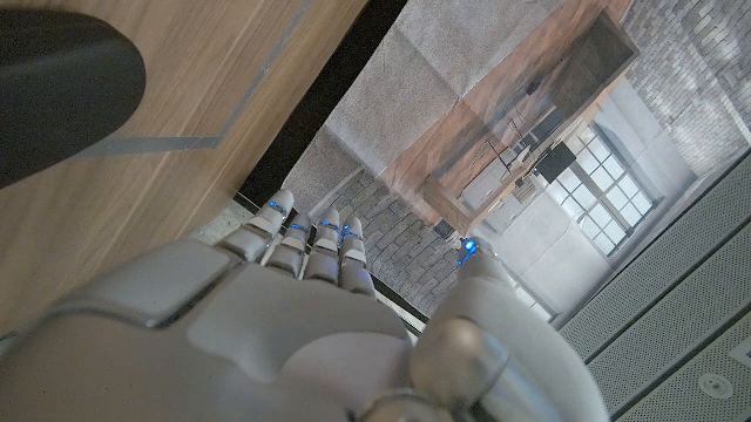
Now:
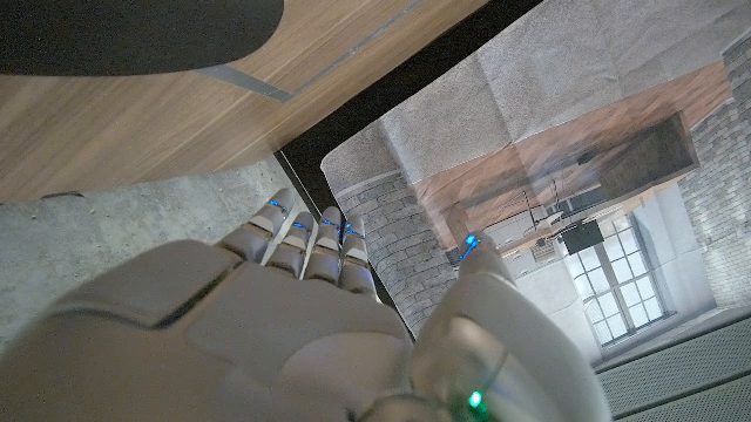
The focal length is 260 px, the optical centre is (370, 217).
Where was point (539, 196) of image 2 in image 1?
[502, 139]
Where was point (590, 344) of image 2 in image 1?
[596, 258]
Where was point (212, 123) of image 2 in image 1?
[142, 199]
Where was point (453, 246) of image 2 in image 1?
[439, 220]
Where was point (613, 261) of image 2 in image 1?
[591, 174]
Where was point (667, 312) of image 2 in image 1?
[655, 201]
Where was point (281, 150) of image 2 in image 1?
[239, 192]
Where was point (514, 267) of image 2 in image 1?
[503, 216]
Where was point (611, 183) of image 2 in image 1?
[565, 100]
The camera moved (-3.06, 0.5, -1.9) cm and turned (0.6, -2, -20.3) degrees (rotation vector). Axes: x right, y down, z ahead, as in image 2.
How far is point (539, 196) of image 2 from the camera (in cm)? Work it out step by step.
Match in image 1: (502, 139)
Lens distortion: small
Without the rotation = (502, 139) rotated by (-0.6, 2, 20.3) degrees = (532, 193)
Parallax in x = 532 - 539 = -7 px, too small to triangulate
Depth by eye ≈ 58.7 cm
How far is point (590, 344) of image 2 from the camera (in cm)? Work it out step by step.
Match in image 1: (596, 258)
Lens distortion: small, but non-square pixels can throw off triangulation
Depth by eye ≈ 66.1 cm
